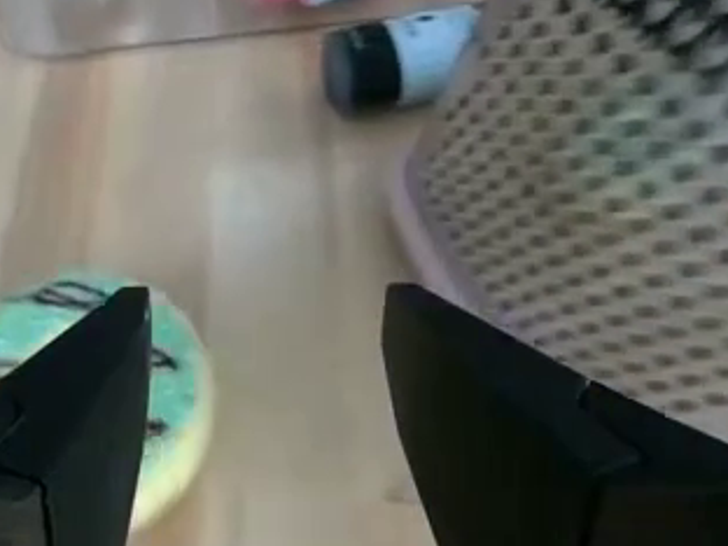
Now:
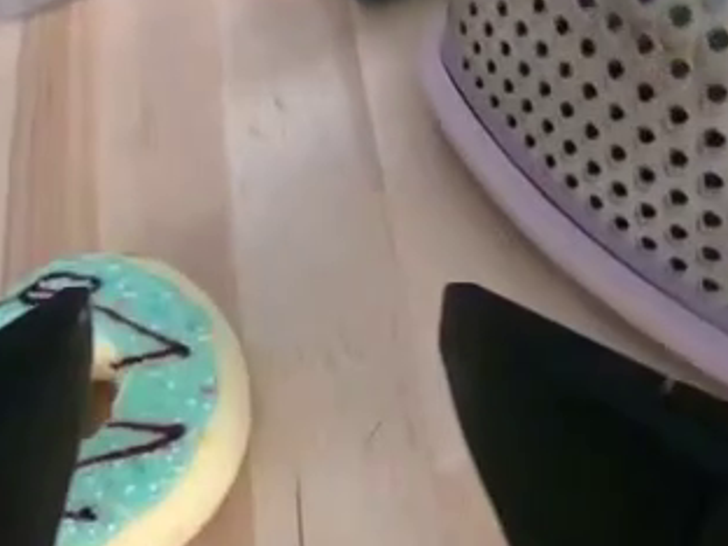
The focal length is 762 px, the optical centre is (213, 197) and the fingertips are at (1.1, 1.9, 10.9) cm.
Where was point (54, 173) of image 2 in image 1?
[58, 196]
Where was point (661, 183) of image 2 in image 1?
[557, 297]
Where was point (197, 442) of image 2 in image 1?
[174, 439]
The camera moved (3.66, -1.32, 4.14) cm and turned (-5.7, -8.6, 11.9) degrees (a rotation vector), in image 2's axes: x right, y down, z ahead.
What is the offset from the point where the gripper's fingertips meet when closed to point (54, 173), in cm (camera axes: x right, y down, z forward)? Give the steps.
Match in image 1: (58, 196)
Lens distortion: small
Without the rotation = (58, 196) rotated by (5.7, 8.6, -11.9) degrees = (169, 141)
Parallax in x = 169 - 54 = 115 px
Pixels from centre = 169 - 213 = -44 px
Depth = (focal length × move right - pixels from centre × move ahead) / parallax = (762 × 3.66 - (-44) × 4.14) / 115 = (2788.92 - (-182.16)) / 115 = 2971.08 / 115 = 25.8 cm
Right of the camera = (x - centre x) × depth / focal length = (54 - 213) × 25.8 / 762 = -5.4 cm
Down from the camera = (y - centre y) × depth / focal length = (173 - 197) × 25.8 / 762 = -0.8 cm
Offset = (right, down, depth) - fingertips = (-5.4, -0.8, 25.8) - (1.1, 1.9, 10.9) = (-6.5, -2.7, 14.9) cm
Between the fingers? no
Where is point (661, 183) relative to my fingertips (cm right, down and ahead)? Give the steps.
Match in image 1: (557, 297)
Lens distortion: small
Without the rotation = (557, 297) rotated by (5.7, 8.6, -11.9) degrees = (710, 135)
Parallax in x = 710 - 661 = 49 px
Pixels from centre = 710 - 213 = 497 px
Depth = (focal length × move right - pixels from centre × move ahead) / parallax = (762 × 3.66 - 497 × 4.14) / 49 = (2788.92 - 2057.58) / 49 = 731.34 / 49 = 14.9 cm
Right of the camera = (x - centre x) × depth / focal length = (661 - 213) × 14.9 / 762 = 8.8 cm
Down from the camera = (y - centre y) × depth / focal length = (183 - 197) × 14.9 / 762 = -0.3 cm
Offset = (right, down, depth) - fingertips = (8.8, -0.3, 14.9) - (1.1, 1.9, 10.9) = (7.7, -2.2, 4.0) cm
Between the fingers? no
